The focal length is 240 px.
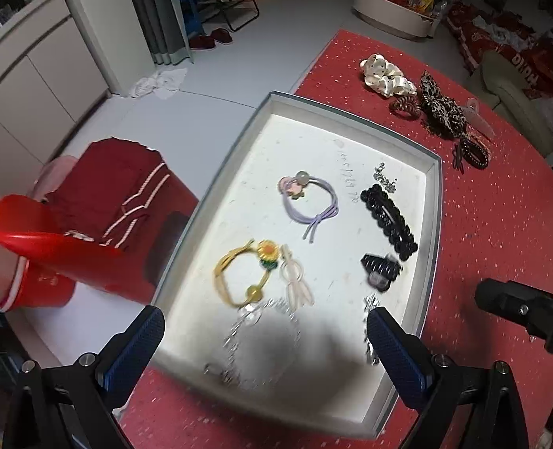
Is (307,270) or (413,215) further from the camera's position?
(413,215)

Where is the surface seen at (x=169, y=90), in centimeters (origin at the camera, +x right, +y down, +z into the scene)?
(-55.8, -72.5, 107.5)

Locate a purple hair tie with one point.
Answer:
(312, 205)

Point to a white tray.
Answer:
(435, 221)

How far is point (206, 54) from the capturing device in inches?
47.57

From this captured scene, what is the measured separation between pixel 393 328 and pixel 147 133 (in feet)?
3.910

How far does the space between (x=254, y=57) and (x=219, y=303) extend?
1.459 metres

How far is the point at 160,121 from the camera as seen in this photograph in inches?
39.22

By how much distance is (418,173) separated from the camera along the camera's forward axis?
0.255 m

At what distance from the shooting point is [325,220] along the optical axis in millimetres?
226

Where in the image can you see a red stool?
(45,252)

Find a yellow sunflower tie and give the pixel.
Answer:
(247,272)

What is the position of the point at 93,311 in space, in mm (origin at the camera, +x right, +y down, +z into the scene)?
(-689, 318, 687)

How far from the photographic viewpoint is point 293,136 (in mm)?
262

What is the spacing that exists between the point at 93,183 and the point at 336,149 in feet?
1.997

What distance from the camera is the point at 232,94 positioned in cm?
106.4

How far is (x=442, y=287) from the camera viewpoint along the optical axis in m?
0.210

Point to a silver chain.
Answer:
[259, 343]

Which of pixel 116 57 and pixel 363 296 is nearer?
pixel 363 296

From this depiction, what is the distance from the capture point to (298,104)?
25.0 cm

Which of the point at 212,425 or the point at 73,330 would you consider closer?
the point at 212,425

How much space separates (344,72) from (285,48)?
127.5cm

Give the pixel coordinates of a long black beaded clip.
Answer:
(389, 217)
